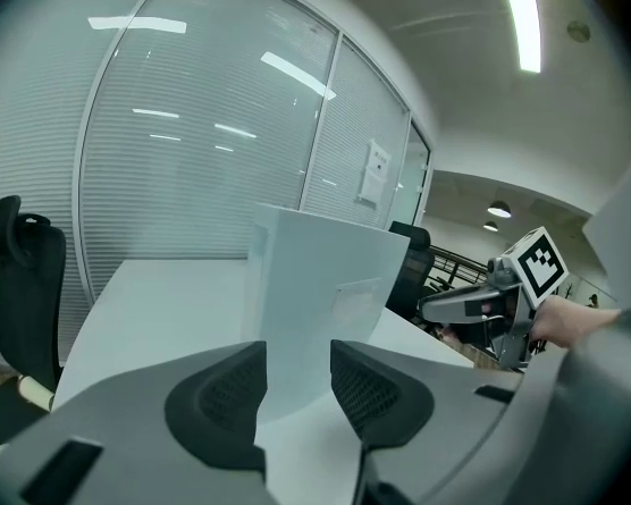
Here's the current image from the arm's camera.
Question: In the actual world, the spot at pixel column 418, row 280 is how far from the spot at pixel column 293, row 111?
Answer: 149.6 cm

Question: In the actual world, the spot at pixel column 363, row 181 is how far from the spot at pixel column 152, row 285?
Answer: 151.1 cm

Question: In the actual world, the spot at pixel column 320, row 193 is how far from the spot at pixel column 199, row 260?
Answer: 84.5 cm

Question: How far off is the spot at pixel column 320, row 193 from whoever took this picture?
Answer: 113.0 cm

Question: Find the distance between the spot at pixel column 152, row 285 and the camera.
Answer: 45.9 cm

